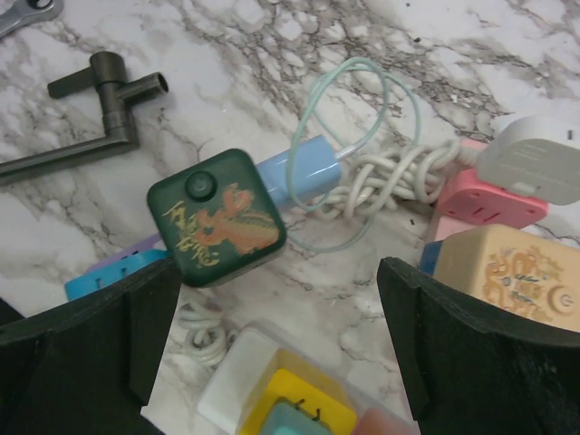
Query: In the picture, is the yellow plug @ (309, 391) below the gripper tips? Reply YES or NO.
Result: YES.
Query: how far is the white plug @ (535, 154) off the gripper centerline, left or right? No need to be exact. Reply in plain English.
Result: The arm's lateral step to align the jaws with the white plug @ (535, 154) is 144 mm to the right.
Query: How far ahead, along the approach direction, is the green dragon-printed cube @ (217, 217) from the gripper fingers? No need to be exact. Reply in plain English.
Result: The along-axis distance from the fingertips to the green dragon-printed cube @ (217, 217) works out to 29 mm.
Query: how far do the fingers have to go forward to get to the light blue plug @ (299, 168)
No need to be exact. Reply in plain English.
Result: Depth-wise, along the approach, the light blue plug @ (299, 168) lies in front of the fingers by 62 mm.
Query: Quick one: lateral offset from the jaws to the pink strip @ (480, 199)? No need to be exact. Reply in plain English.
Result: The left/right gap between the gripper fingers and the pink strip @ (480, 199) measures 142 mm to the right.
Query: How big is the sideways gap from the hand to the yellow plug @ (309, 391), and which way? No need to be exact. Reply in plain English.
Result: The off-center distance of the yellow plug @ (309, 391) from the gripper centerline is 16 mm to the right.
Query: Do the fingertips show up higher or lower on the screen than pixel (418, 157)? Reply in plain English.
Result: The fingertips are lower in the photo.
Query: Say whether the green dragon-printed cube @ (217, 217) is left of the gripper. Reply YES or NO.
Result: YES
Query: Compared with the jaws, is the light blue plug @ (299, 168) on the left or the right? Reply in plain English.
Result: Relative to the end effector, the light blue plug @ (299, 168) falls on the right.
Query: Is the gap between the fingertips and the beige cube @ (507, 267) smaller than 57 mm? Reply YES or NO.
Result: NO
